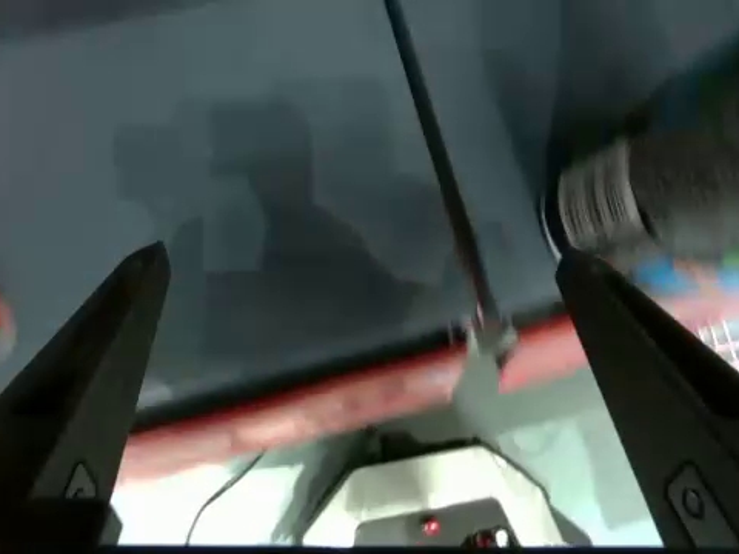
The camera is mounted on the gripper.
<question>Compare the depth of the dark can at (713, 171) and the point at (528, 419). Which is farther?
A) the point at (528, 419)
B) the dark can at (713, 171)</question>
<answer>A</answer>
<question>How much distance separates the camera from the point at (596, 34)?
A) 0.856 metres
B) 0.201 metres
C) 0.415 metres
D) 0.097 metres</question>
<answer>B</answer>
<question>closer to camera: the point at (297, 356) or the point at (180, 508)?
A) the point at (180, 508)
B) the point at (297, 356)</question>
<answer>B</answer>
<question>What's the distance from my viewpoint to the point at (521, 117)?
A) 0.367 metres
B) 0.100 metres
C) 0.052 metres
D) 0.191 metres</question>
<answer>D</answer>
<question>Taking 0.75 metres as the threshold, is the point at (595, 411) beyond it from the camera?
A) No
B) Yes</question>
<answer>B</answer>
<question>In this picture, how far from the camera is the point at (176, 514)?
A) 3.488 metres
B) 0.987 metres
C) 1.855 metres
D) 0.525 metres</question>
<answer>B</answer>
